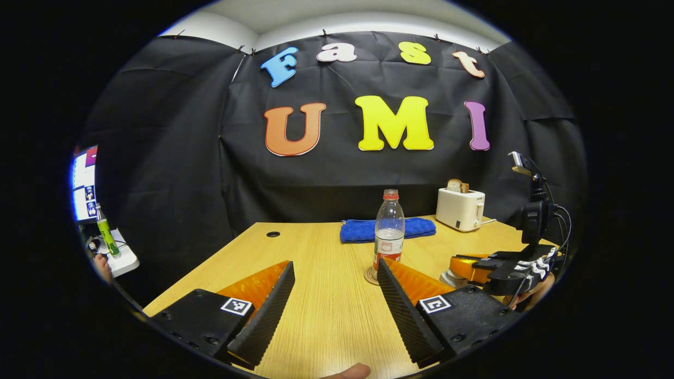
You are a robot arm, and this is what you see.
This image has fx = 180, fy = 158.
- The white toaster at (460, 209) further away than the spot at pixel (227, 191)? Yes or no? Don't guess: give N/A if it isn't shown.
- no
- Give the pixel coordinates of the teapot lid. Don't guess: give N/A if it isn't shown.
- N/A
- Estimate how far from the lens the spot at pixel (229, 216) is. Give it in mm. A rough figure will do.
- 694 millimeters
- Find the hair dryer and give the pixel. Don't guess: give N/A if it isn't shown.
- N/A
